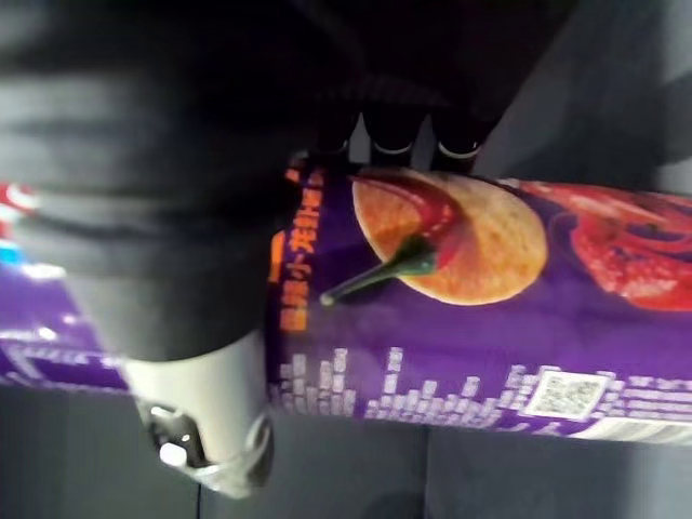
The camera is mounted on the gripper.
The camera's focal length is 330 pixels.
Operator: Of the surface at <589, 218> and the surface at <280, 216>, which is a longer way from the camera?
Robot: surface at <589, 218>
Operator: What distance separates the surface at <430, 362> from the camera (centimeters)?
Robot: 8.1
Operator: how far away is the surface at <280, 216> from the surface at <49, 281>
In centimeters, please.
Robot: 6.4
